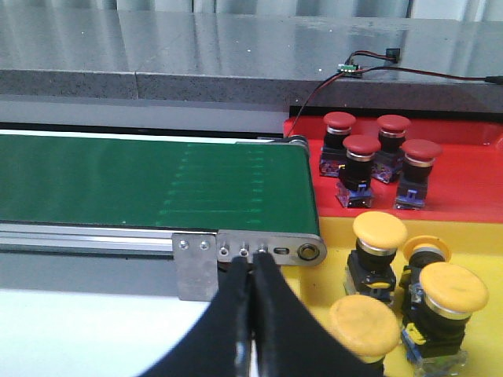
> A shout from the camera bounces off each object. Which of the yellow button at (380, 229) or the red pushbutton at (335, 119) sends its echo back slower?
The red pushbutton
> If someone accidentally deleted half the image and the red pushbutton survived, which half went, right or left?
Left
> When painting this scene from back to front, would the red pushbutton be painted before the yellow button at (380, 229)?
Yes
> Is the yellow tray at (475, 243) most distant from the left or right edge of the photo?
Left
